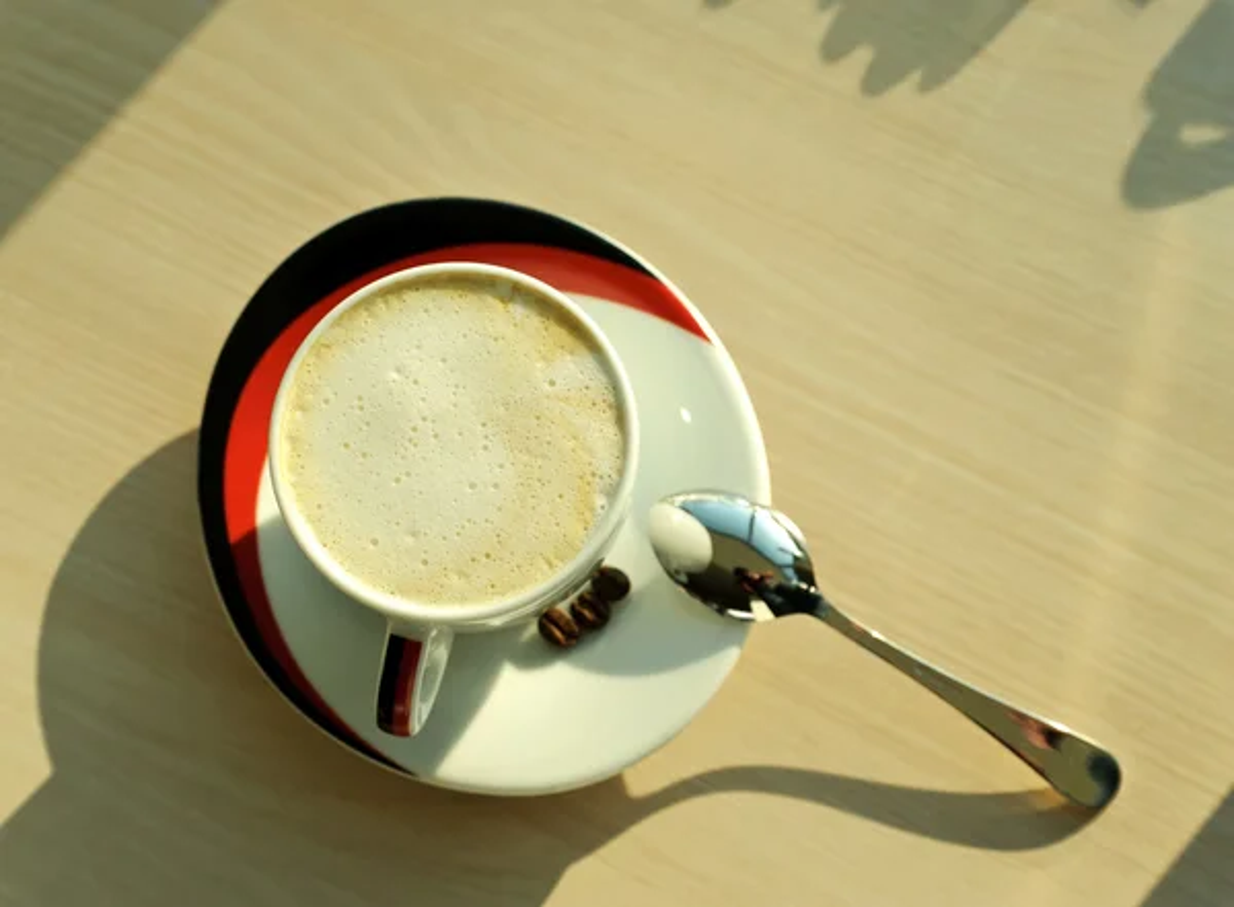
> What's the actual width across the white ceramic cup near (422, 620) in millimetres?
78 millimetres
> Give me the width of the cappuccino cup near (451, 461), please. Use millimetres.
86 millimetres
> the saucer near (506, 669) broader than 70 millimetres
yes
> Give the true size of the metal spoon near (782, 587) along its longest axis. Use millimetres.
133 millimetres
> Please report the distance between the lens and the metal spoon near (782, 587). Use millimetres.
437 millimetres
